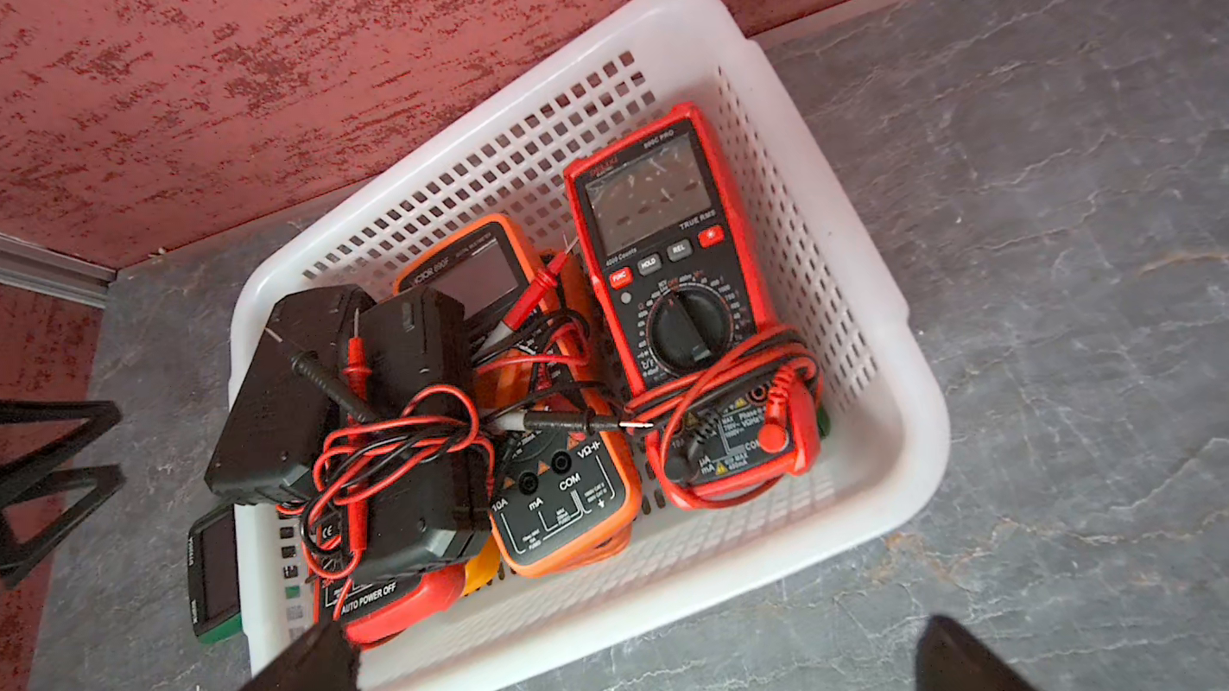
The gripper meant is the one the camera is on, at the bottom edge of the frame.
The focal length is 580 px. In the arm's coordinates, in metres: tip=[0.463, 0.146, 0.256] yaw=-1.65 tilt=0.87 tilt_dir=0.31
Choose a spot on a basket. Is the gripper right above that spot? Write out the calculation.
Basket: at (909, 354)
Where the gripper would land: (815, 573)
Offset right in the picture ≈ 0.054 m
Offset up in the picture ≈ 0.077 m
Picture right, in the arm's axes = (cos(yaw), sin(yaw)) = (cos(-1.65), sin(-1.65)) = (-0.079, -0.997)
Picture up, in the arm's axes = (-sin(yaw), cos(yaw)) = (0.997, -0.079)
Move = offset right × picture right + offset up × picture up = 0.054 × (-0.079, -0.997) + 0.077 × (0.997, -0.079) = (0.073, -0.060) m
Target = tip + move = (0.463, 0.146) + (0.073, -0.060) = (0.536, 0.086) m
Distance to move = √(0.073² + (-0.060)²) = 0.094 m
Lined up (within 0.02 m)? 0.094 ≥ 0.02, so no
